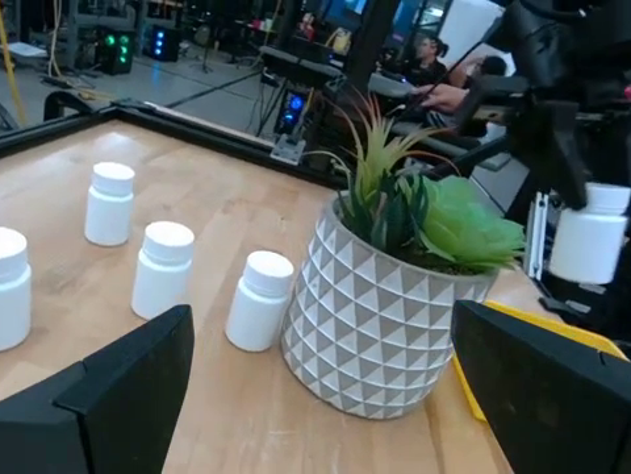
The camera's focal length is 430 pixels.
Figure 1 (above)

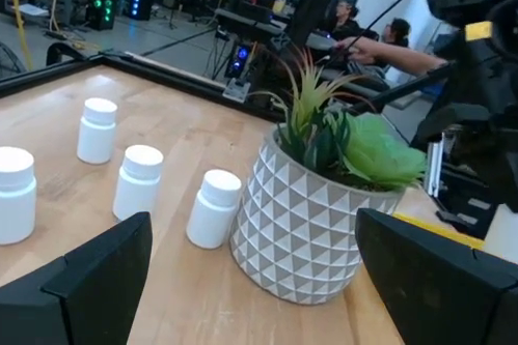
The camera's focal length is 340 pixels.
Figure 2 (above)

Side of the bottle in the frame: left.
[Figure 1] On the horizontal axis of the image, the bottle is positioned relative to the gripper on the right.
